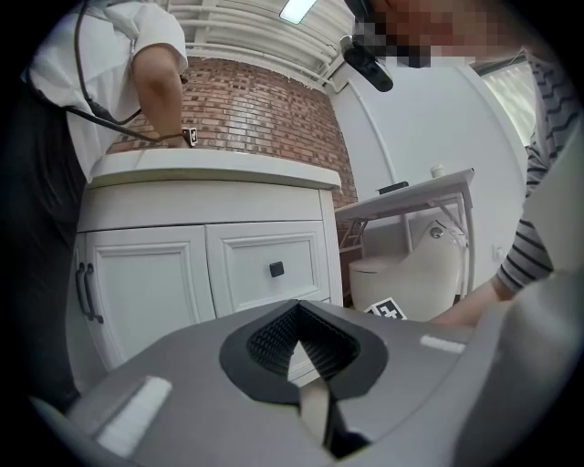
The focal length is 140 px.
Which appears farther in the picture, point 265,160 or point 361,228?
point 361,228

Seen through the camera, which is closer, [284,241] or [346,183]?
[284,241]

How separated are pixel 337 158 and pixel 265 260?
123.8 centimetres

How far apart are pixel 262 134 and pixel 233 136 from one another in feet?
0.680

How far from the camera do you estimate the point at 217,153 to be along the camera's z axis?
0.772 feet

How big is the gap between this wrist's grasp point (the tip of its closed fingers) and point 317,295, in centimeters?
27.1

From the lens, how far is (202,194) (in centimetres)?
25.1

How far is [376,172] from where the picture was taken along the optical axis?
102.0 centimetres

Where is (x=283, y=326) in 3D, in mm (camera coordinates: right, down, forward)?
(-6, 64, 82)

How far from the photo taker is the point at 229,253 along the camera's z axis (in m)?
0.263

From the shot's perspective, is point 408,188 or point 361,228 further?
point 361,228

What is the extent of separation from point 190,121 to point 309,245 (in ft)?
3.409

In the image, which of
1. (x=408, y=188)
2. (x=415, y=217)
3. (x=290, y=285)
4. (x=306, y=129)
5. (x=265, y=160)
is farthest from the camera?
(x=306, y=129)

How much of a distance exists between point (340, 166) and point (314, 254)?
1.122 metres

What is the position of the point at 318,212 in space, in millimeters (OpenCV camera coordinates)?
(75, -57, 381)

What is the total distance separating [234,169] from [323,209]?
0.837 feet

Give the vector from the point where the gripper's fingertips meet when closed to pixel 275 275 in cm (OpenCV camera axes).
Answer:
(-4.5, 4.2, 18.0)

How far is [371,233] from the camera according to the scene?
3.536ft

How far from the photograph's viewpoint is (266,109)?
2.869ft

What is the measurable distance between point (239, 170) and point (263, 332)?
0.910 feet

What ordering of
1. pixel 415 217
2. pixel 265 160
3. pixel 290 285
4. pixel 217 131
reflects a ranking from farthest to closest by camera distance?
pixel 415 217
pixel 217 131
pixel 290 285
pixel 265 160

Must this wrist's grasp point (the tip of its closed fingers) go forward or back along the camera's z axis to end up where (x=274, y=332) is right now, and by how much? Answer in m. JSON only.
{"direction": "back", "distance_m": 0.036}

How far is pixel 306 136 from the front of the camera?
1.019 metres

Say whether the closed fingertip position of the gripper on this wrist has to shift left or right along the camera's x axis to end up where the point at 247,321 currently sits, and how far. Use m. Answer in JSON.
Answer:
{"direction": "left", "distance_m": 0.035}

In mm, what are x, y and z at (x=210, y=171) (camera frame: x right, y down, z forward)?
(-160, -120, 234)

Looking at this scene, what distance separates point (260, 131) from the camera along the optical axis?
2.719ft

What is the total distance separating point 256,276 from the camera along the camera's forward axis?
11.30 inches
